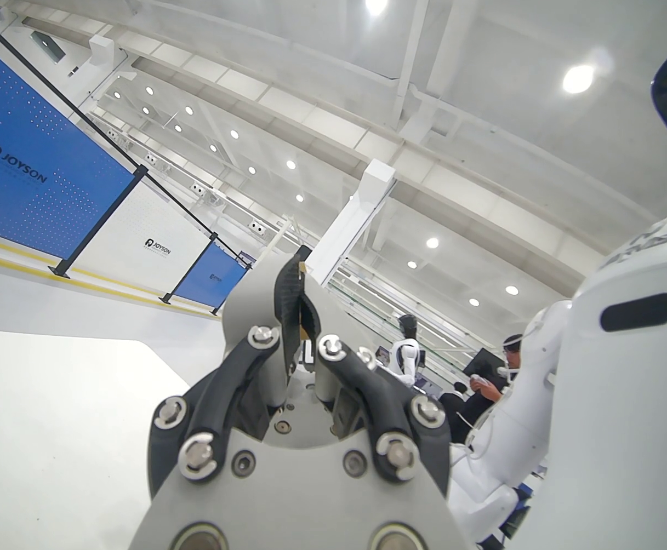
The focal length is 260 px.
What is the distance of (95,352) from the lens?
492 millimetres

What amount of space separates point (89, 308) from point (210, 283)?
88.57 inches

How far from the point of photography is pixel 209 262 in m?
3.72

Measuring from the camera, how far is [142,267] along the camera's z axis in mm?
2685

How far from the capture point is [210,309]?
177.91 inches

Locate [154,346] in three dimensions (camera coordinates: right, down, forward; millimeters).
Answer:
(-1505, 603, 2036)

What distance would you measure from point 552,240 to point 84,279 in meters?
6.89

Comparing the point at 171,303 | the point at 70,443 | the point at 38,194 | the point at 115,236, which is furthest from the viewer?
the point at 171,303

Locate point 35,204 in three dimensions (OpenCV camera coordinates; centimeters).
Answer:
(-205.7, -49.9, 151.1)

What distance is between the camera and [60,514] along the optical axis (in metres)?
0.21

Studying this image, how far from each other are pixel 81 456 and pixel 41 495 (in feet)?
0.26

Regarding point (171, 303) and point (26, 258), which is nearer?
point (26, 258)

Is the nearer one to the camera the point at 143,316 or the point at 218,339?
the point at 143,316

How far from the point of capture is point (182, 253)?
3.13 meters

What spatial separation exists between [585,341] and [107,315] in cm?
262.6

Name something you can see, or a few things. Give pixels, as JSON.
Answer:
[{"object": "key", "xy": [303, 325]}]

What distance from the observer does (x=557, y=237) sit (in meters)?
4.98

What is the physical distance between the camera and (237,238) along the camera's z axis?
709.4 centimetres
